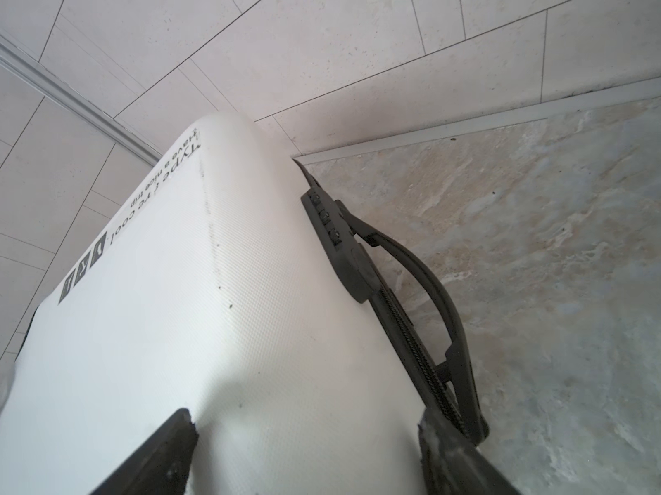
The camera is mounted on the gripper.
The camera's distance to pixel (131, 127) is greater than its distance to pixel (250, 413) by 51.7cm.
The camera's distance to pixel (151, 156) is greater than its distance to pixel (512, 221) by 38.2cm.
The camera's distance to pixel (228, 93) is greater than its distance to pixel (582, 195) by 17.1cm.
